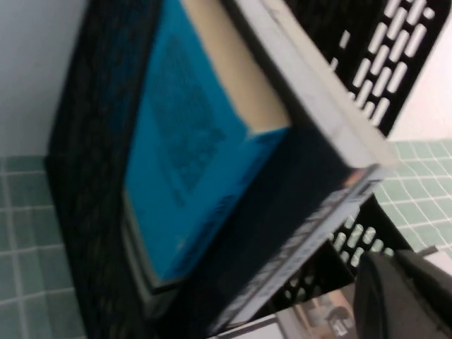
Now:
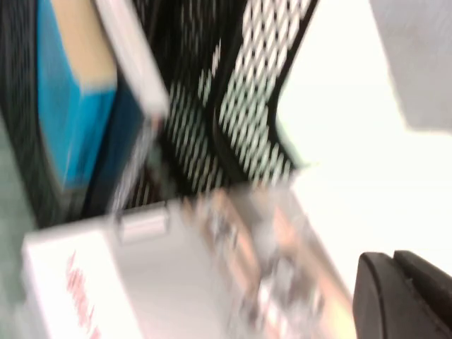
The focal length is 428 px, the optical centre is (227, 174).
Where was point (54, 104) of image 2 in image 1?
[165, 168]
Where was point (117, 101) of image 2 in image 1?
[276, 155]
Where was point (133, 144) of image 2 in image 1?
[303, 214]
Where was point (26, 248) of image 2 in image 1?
out of view
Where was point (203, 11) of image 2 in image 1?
hidden
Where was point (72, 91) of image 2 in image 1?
[215, 145]
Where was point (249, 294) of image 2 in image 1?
out of view
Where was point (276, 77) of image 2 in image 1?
hidden
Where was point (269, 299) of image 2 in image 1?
out of view
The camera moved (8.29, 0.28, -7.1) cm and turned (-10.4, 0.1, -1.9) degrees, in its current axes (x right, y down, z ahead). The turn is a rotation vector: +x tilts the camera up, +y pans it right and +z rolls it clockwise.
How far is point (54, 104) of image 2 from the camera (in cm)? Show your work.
Match in image 1: (165, 168)
Lens distortion: small
Without the rotation = (165, 168) rotated by (10.4, -0.1, 1.9) degrees = (165, 87)
Shift in x = 165 − 54 = 111 px
Pixels from centre = 165 − 227 = -62 px
Depth = (focal length × move right − pixels from centre × move ahead) ÷ shift = (428 × 8.29 − (-62) × (-7.1)) ÷ 111 = (3548.12 − 440.2) ÷ 111 = 3107.92 ÷ 111 = 28.0 cm
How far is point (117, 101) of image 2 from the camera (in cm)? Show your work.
Match in image 1: (276, 155)
Lens distortion: small
Without the rotation = (276, 155) rotated by (10.4, -0.1, 1.9) degrees = (278, 77)
Shift in x = 278 − 117 = 161 px
Pixels from centre = 278 − 227 = 51 px
Depth = (focal length × move right − pixels from centre × move ahead) ÷ shift = (428 × 8.29 − 51 × (-7.1)) ÷ 161 = (3548.12 − (-362.1)) ÷ 161 = 3910.22 ÷ 161 = 24.3 cm
